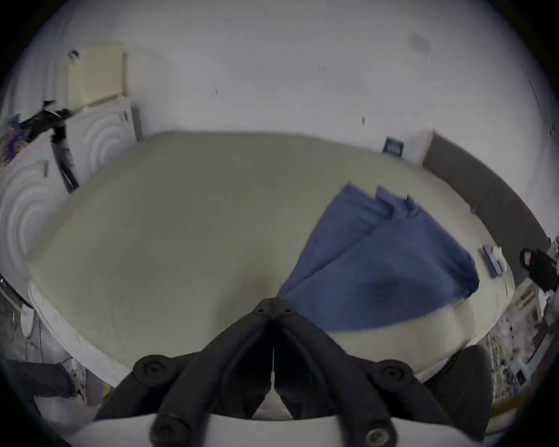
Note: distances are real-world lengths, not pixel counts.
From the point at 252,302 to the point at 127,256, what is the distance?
25.9 centimetres

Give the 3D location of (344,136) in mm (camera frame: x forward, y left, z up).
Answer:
(1008, -433, 579)

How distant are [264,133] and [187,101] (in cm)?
57.4

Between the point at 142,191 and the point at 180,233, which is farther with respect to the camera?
the point at 142,191

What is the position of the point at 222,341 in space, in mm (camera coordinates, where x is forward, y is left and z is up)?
(63, 25, -52)

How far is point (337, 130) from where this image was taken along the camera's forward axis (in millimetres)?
984

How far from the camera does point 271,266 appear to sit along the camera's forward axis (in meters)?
0.28

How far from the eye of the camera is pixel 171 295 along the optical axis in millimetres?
212

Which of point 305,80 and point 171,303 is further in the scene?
point 305,80

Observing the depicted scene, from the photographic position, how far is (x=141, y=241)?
0.27 m

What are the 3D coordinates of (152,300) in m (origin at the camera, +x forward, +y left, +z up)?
(0.199, 0.193, -0.117)

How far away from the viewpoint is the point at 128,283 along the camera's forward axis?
209 mm

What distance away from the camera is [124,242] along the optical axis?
26.4 centimetres

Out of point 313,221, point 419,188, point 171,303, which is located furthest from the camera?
point 419,188

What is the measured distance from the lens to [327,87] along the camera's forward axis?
0.81 meters

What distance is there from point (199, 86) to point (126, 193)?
2.840ft

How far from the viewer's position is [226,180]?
463mm

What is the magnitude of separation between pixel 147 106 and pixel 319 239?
1.41 m

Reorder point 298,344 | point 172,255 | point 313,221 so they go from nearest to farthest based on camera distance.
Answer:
point 298,344 < point 172,255 < point 313,221

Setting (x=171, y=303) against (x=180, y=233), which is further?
(x=180, y=233)

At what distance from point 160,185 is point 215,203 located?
0.700 feet

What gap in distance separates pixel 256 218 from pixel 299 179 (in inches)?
8.69

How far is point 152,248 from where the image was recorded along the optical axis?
26.6cm
